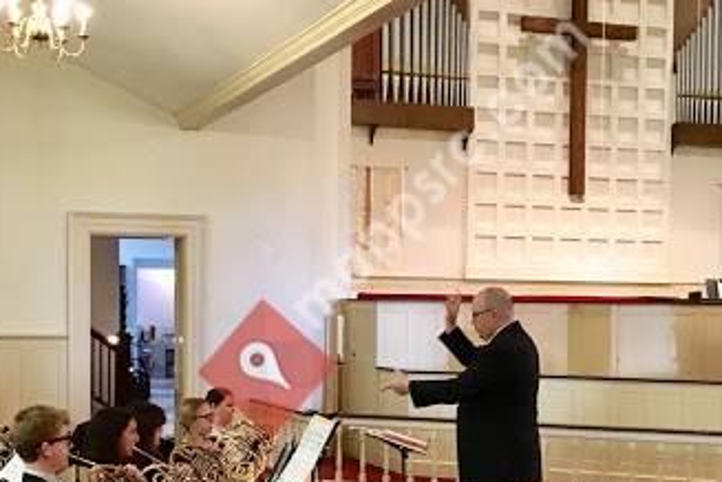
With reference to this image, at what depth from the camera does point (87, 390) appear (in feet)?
27.3

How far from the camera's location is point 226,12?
18.4 feet

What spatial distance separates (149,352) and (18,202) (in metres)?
4.68

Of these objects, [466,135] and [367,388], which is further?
[466,135]

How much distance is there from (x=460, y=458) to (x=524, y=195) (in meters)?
6.46

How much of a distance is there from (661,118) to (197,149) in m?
4.82

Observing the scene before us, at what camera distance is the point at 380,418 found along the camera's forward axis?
290 inches

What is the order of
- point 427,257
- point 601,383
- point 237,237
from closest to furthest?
point 601,383 → point 237,237 → point 427,257

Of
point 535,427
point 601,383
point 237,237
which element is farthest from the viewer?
point 237,237

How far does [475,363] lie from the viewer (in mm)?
4118

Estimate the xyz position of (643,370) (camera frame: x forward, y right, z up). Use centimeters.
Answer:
(750, 188, -86)

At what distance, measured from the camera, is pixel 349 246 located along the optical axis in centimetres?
922

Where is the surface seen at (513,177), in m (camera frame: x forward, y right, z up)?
(10.42, 1.40, 0.58)

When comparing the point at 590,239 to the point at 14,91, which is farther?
the point at 590,239

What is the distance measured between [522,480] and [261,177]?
4858 mm

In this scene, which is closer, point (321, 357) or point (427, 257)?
point (321, 357)

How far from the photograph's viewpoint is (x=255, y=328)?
8.53 m

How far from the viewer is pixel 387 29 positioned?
968 centimetres

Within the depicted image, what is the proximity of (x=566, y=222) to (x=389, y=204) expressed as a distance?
1.81 m

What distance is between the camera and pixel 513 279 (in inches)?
408

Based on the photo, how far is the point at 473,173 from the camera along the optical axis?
10247 millimetres

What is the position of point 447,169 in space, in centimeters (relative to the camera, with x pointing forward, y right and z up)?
(1016, 77, 64)

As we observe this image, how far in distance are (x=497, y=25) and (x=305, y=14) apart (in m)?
5.41
